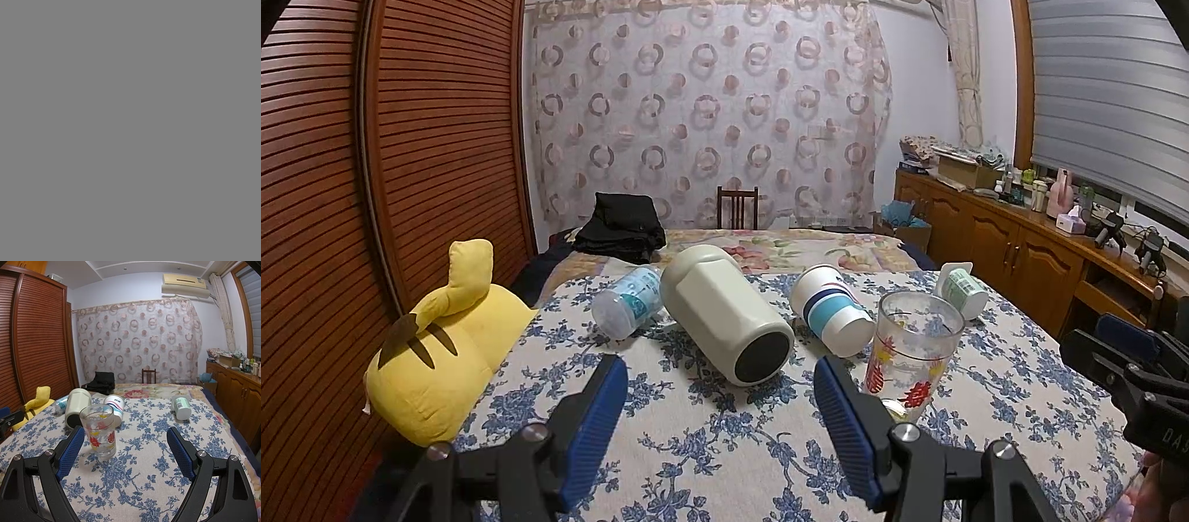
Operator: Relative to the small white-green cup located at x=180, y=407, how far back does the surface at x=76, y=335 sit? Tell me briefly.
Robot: 1.72 m.
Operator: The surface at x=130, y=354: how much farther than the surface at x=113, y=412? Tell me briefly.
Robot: I'd say 1.85 m.
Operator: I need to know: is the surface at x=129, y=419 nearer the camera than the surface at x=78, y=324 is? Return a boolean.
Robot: True
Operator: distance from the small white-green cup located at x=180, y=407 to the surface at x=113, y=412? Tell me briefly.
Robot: My estimate is 0.21 m.
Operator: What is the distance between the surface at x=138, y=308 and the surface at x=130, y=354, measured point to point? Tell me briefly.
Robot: It comes to 0.85 m.
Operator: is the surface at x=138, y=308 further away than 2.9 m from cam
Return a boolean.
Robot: False
